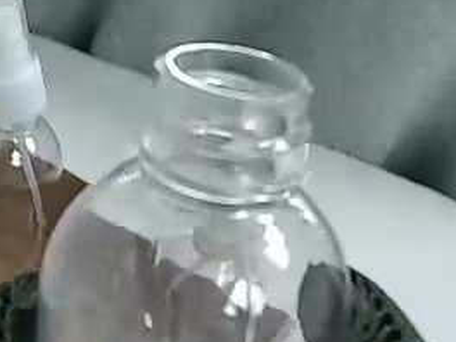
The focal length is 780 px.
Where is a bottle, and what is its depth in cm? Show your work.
Pixel: (192, 327)
Edges: (42, 309), (345, 327)
Span in the image = sqrt((345 - 42)**2 + (327 - 309)**2) = 304 px
Physical span ~ 4.6 cm
Depth = focal length * physical span / span in the image = 780 * 4.6 / 304 = 11.8 cm
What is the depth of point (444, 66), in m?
0.432
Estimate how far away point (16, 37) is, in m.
0.248
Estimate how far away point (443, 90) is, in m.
0.444
